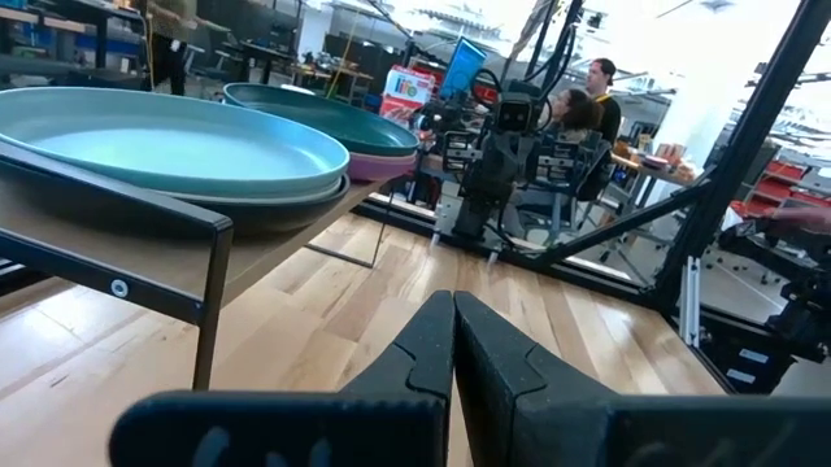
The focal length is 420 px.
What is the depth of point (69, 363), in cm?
30.3
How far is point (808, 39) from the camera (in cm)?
62.9
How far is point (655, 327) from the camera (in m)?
0.704
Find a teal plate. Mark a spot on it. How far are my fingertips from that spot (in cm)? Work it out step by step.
Where the fingertips would meet: at (457, 310), depth ≈ 11.0 cm
Teal plate: at (377, 134), depth ≈ 50.0 cm
Forward = object depth − fingertip depth = 50.0 − 11.0 = 39.0 cm
Right of the fingertips ≈ -5.9 cm
Down from the fingertips ≈ -14.1 cm
Distance = √(forward² + right² + down²) = √(39.0² + (-5.9)² + (-14.1)²) = 41.9 cm
